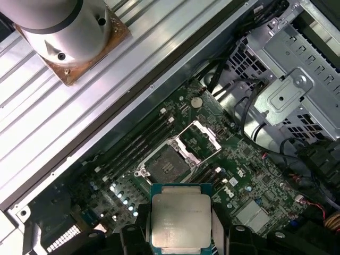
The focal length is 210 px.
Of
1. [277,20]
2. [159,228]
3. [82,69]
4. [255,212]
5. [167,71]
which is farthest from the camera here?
[82,69]

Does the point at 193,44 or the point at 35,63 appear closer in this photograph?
the point at 193,44

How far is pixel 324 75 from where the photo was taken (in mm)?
292

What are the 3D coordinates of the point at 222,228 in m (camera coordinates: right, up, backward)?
(0.030, -0.056, -0.119)

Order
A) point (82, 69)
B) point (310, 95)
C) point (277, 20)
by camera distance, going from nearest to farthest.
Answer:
point (277, 20)
point (310, 95)
point (82, 69)

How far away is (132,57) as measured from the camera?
40.1cm

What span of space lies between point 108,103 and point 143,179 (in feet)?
0.509

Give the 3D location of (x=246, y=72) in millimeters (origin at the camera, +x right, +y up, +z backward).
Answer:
(130, 97, -353)

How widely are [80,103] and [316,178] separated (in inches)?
16.37

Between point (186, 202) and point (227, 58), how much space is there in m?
0.293

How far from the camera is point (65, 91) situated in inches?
15.63

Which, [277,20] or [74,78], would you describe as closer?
[277,20]

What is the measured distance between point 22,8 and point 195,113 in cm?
28.0

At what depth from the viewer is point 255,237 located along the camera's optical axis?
0.108 meters

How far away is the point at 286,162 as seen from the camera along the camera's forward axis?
1.183 ft

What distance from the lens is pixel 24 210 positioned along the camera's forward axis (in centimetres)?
21.8

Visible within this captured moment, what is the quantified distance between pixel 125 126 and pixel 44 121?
0.179 meters

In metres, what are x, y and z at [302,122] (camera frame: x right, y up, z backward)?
(0.208, 0.011, -0.325)

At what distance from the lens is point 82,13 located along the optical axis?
1.023 ft

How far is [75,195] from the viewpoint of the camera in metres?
0.364

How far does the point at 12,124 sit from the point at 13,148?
0.148 feet

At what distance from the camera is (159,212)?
0.151 m
